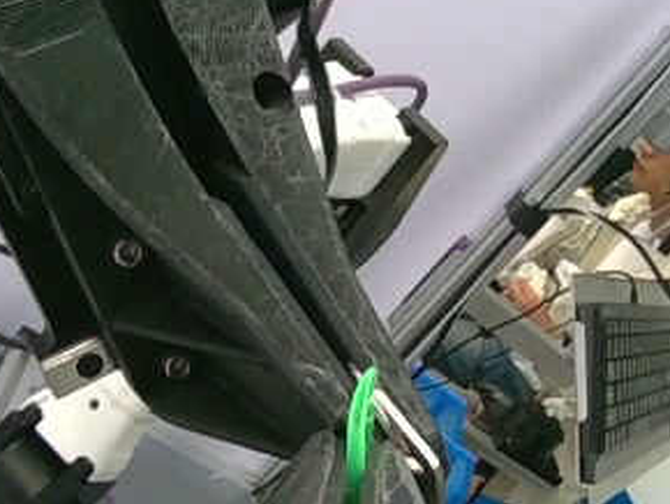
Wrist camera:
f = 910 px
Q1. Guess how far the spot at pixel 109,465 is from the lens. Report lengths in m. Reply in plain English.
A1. The estimated depth of the spot at pixel 109,465 from the camera is 0.565 metres.

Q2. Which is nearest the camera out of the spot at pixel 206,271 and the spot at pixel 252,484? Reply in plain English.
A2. In the comparison between the spot at pixel 206,271 and the spot at pixel 252,484, the closer to the camera is the spot at pixel 206,271.

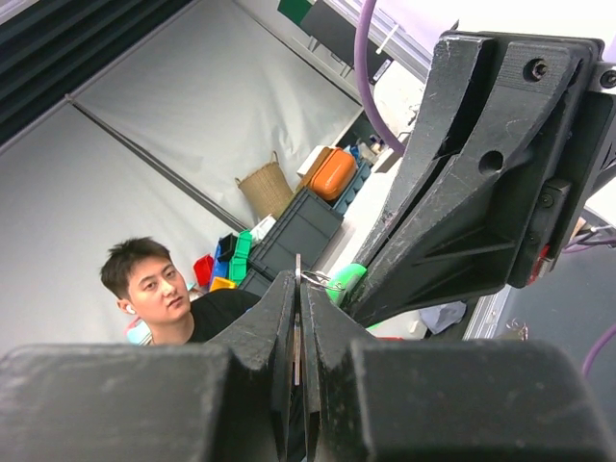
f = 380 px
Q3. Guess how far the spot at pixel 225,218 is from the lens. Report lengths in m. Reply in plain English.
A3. The estimated depth of the spot at pixel 225,218 from the camera is 2.595 metres.

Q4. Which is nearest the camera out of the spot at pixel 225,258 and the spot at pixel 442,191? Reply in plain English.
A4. In the comparison between the spot at pixel 225,258 and the spot at pixel 442,191, the closer to the camera is the spot at pixel 442,191.

